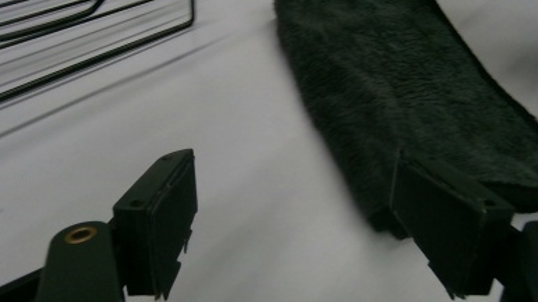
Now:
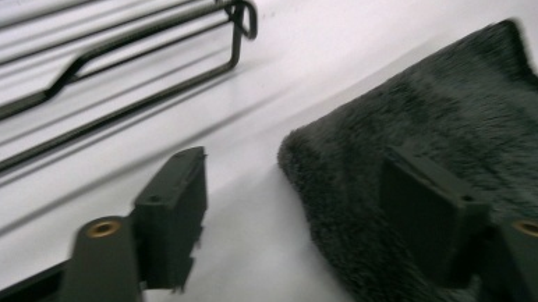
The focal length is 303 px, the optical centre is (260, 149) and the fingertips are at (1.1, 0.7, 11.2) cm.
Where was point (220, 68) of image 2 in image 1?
[183, 25]
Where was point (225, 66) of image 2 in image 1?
[186, 23]
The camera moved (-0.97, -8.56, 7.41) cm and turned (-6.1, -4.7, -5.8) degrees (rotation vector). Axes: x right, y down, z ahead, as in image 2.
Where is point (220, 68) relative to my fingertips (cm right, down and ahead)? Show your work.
Match in image 1: (183, 25)
Lens distortion: small
Corrected for the turn = (183, 25) rotated by (6.1, 4.7, 5.8) degrees = (221, -18)
Disparity in y = -18 - 68 = -86 px
Pixels from centre = -18 - 149 = -167 px
Depth = (focal length · move down - pixels from centre · move ahead) / disparity = (303 · (-8.56) - (-167) · 7.41) / (-86) = (-2593.68 - (-1237.47)) / (-86) = -1356.21 / (-86) = 15.8 cm
Right of the camera = (x - centre x) · depth / focal length = (220 - 260) · 15.8 / 303 = -2.1 cm
Down from the camera = (y - centre y) · depth / focal length = (68 - 149) · 15.8 / 303 = -4.2 cm
Offset = (right, down, depth) - fingertips = (-2.1, -4.2, 15.8) - (1.1, 0.7, 11.2) = (-3.2, -4.9, 4.6) cm
Would closing now pinch that exact spot? no
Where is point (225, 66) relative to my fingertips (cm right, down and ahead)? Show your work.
Match in image 1: (186, 23)
Lens distortion: small
Corrected for the turn = (186, 23) rotated by (6.1, 4.7, 5.8) degrees = (224, -20)
Disparity in y = -20 - 66 = -86 px
Pixels from centre = -20 - 149 = -169 px
Depth = (focal length · move down - pixels from centre · move ahead) / disparity = (303 · (-8.56) - (-169) · 7.41) / (-86) = (-2593.68 - (-1252.29)) / (-86) = -1341.39 / (-86) = 15.6 cm
Right of the camera = (x - centre x) · depth / focal length = (225 - 260) · 15.6 / 303 = -1.8 cm
Down from the camera = (y - centre y) · depth / focal length = (66 - 149) · 15.6 / 303 = -4.3 cm
Offset = (right, down, depth) - fingertips = (-1.8, -4.3, 15.6) - (1.1, 0.7, 11.2) = (-2.9, -5.0, 4.4) cm
Would closing now pinch that exact spot? no
